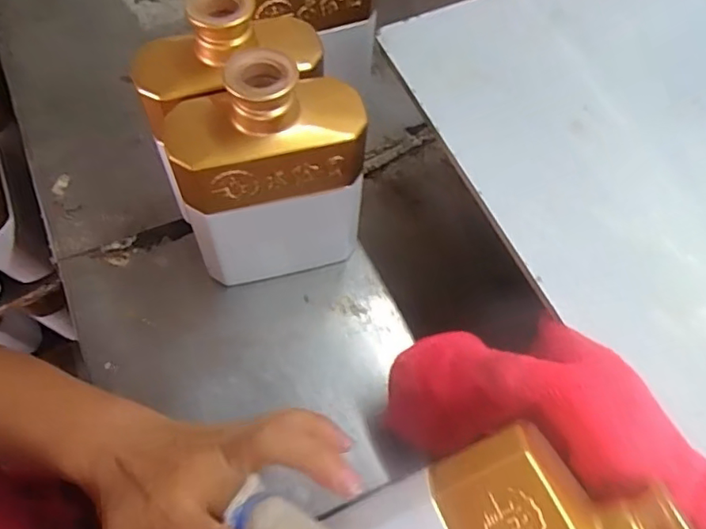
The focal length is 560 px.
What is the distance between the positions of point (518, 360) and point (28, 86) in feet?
1.596

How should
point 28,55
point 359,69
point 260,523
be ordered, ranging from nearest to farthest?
point 260,523 < point 359,69 < point 28,55

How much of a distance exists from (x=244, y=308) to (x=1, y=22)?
380mm

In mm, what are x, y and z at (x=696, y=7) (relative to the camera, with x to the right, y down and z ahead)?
(243, -182, 404)

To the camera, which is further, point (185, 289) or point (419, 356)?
point (185, 289)

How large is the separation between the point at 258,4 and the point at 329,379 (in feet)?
0.832

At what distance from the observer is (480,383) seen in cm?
26.8

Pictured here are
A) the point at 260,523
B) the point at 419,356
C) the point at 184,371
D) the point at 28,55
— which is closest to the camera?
the point at 260,523

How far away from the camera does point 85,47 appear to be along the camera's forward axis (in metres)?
0.509

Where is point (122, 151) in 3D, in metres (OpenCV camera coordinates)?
(-0.191, -0.094, 0.459)

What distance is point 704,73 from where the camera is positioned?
0.439 metres

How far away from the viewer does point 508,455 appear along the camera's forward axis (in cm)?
22.0

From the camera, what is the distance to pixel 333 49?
1.380 feet

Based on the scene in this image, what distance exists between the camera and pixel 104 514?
0.829 ft

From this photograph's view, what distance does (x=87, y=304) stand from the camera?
0.399m

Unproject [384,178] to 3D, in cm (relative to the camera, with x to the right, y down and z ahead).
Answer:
(2.5, -7.0, 45.7)

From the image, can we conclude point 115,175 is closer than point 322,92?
No

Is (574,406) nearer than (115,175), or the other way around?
(574,406)

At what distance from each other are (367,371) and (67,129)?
0.333m

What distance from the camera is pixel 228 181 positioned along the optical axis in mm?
308

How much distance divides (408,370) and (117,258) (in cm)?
23.8

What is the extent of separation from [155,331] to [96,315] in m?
0.047

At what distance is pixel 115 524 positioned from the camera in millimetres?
247
